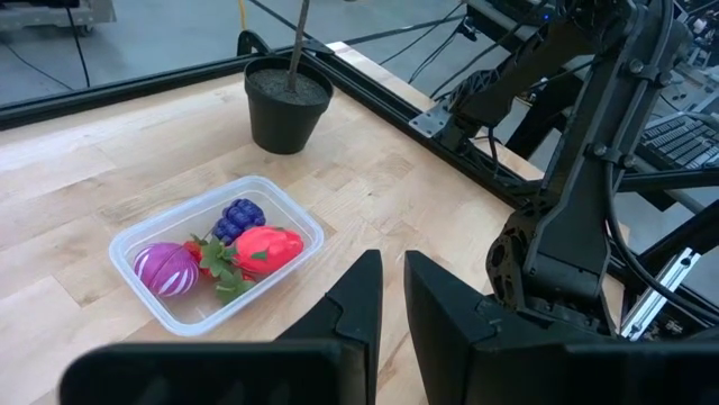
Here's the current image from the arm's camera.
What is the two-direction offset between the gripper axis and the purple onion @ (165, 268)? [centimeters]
Go 18.0 centimeters left and 10.1 centimeters down.
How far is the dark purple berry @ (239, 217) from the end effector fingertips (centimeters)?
30.0 centimeters away.
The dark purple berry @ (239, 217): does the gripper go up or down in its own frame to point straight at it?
It's down in the gripper's frame.
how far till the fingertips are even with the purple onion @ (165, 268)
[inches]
Approx. 7.0 inches.
